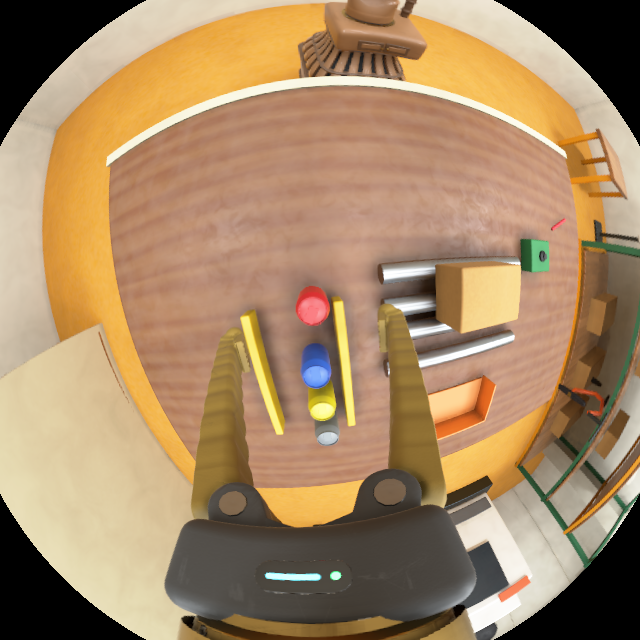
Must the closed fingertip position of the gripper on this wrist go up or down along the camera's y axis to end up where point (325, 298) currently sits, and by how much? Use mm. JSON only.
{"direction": "up", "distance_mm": 43}

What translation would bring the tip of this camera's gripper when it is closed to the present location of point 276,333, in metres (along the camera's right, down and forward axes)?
(-0.070, 0.011, 0.160)

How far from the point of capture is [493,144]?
0.283 meters

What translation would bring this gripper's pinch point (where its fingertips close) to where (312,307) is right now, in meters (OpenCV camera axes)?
(-0.001, -0.030, 0.059)

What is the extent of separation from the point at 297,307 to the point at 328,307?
0.140 ft

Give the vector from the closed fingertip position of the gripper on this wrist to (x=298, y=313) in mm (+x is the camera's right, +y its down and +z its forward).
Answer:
(-20, -22, 59)

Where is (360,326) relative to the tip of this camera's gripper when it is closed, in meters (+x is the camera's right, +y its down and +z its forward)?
(0.083, -0.002, 0.163)

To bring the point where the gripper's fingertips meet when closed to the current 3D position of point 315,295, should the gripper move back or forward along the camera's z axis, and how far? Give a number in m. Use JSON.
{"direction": "forward", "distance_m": 0.060}

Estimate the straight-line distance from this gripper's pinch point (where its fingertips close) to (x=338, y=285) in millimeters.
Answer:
163

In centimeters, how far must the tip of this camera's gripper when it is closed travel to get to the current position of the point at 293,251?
17.9

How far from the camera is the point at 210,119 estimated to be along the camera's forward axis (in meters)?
0.263

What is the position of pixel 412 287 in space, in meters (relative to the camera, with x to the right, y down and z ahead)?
(0.171, -0.060, 0.379)

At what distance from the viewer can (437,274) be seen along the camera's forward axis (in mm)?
327

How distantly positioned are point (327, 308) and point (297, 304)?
1.63 inches

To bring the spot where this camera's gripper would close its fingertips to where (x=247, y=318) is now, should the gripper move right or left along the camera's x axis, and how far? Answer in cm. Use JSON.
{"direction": "left", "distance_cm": 10.6}

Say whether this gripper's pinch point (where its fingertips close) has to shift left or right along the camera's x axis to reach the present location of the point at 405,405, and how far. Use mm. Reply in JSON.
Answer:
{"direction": "right", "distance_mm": 46}

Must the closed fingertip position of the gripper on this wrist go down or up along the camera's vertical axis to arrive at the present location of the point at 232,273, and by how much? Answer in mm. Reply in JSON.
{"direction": "up", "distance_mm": 95}

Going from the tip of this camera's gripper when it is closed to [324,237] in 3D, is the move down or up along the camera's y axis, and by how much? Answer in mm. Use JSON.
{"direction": "up", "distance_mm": 151}

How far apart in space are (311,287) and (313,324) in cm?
7.1

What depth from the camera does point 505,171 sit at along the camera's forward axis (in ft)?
0.993
